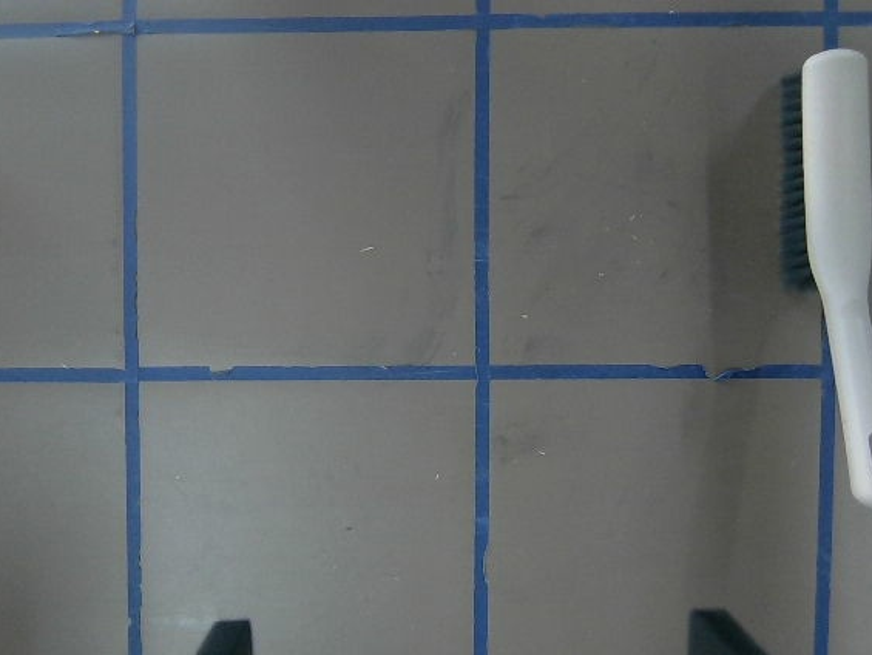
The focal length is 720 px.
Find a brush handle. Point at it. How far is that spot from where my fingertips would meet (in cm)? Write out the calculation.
Where the fingertips would meet: pixel (465, 631), depth ≈ 16.0 cm
Brush handle: pixel (835, 76), depth ≈ 43.1 cm
Ahead = object depth − fingertip depth = 43.1 − 16.0 = 27.1 cm
Right of the fingertips ≈ 24.5 cm
Down from the fingertips ≈ -23.7 cm
Straight-line distance = √(ahead² + right² + down²) = √(27.1² + 24.5² + (-23.7)²) = 43.5 cm
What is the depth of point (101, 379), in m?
0.502
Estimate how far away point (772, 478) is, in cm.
49.6
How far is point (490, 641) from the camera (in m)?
0.504
